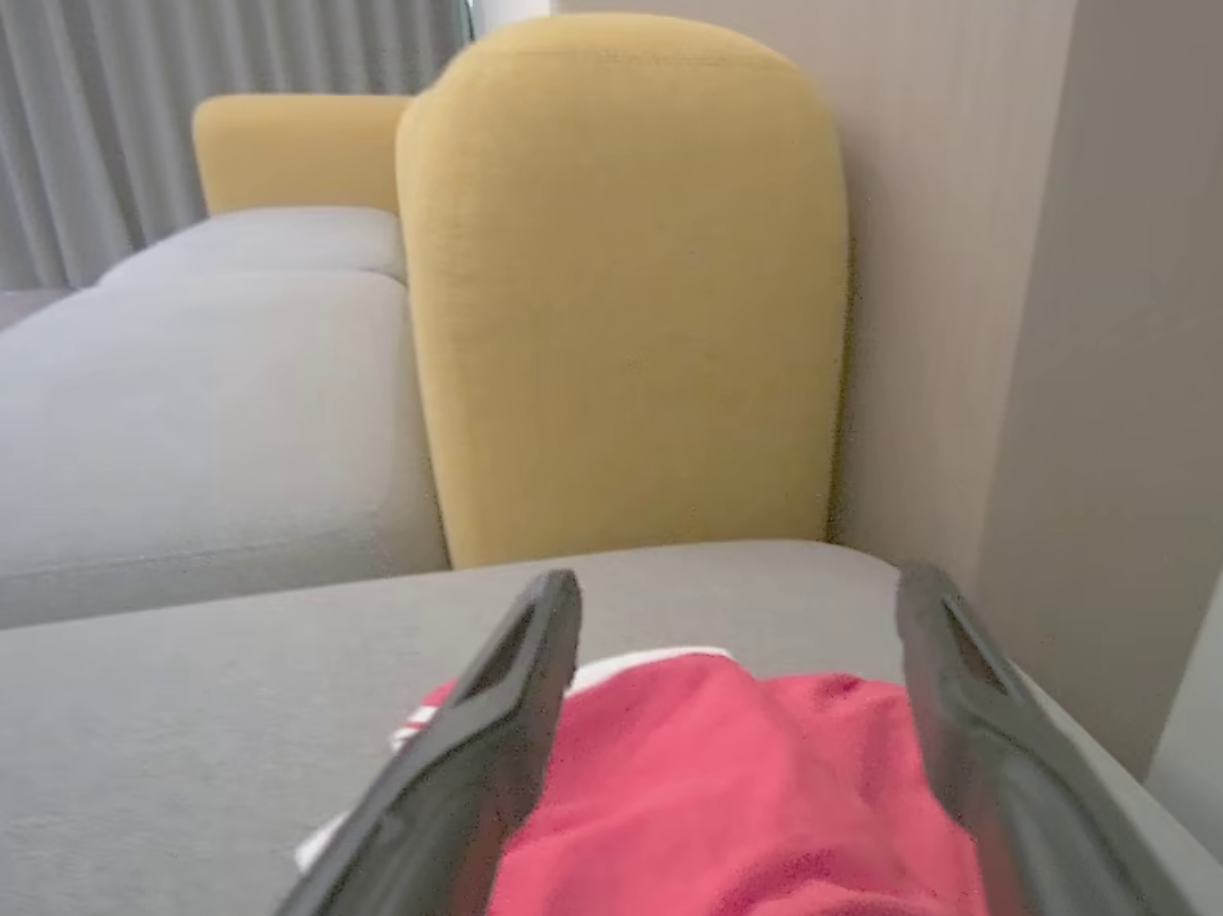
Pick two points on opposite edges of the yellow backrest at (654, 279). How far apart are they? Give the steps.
Physical size ≈ 30.5 cm
Endpoints: (410, 299), (845, 265)
Size in the image = √((845 - 410)² + (299 - 265)²) = 436 px
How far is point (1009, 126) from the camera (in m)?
0.439
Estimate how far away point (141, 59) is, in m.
2.847
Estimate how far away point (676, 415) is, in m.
0.568
